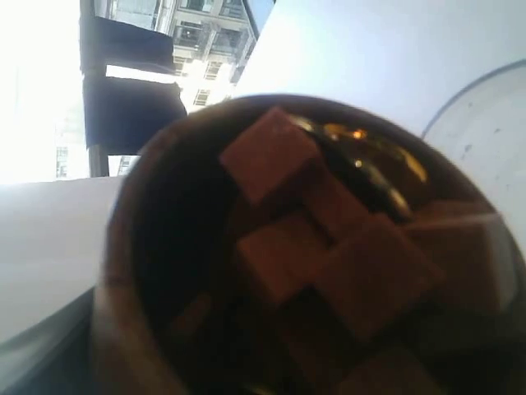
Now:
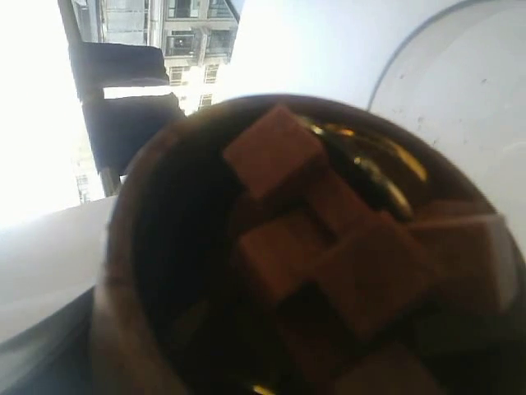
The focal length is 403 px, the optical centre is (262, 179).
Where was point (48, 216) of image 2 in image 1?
[38, 185]
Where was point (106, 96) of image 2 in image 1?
[108, 74]
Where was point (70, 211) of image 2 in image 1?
[61, 183]
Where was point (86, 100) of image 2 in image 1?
[88, 74]
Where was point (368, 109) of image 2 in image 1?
hidden
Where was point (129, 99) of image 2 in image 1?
[131, 81]
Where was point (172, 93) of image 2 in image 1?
[175, 83]
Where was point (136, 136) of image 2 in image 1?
[133, 119]
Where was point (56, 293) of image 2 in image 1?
[34, 264]
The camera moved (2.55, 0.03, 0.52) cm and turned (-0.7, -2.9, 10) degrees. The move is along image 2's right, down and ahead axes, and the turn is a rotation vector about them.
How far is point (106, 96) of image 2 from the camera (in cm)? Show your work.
Same point in image 1: (108, 74)
Lens distortion: small
With the camera's turn undone = (108, 74) rotated by (0.7, 2.9, -10) degrees = (115, 97)
Parallax in x = 115 − 106 = 9 px, too small to triangulate
Depth ≈ 131.3 cm
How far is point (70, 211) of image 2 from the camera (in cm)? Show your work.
Same point in image 1: (61, 183)
Lens distortion: small
With the camera's turn undone = (61, 183) rotated by (0.7, 2.9, -10) degrees = (89, 210)
Parallax in x = 89 − 70 = 19 px
Pixels from centre = 89 − 262 = -173 px
Depth = (focal length × move right − pixels from centre × move ahead) ÷ parallax = (403 × 2.55 − (-173) × 0.52) ÷ 19 = (1027.65 − (-89.96)) ÷ 19 = 1117.61 ÷ 19 = 58.8 cm
